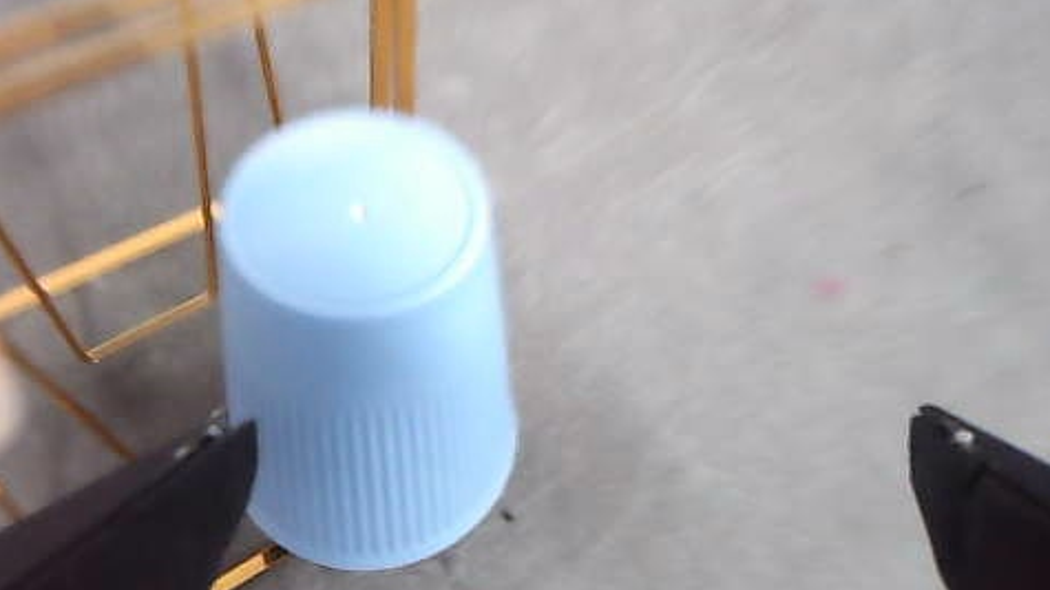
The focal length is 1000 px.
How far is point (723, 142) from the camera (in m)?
0.435
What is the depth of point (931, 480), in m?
0.125
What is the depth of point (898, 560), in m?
0.346
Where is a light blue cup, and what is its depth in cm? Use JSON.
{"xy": [363, 297], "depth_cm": 20.5}
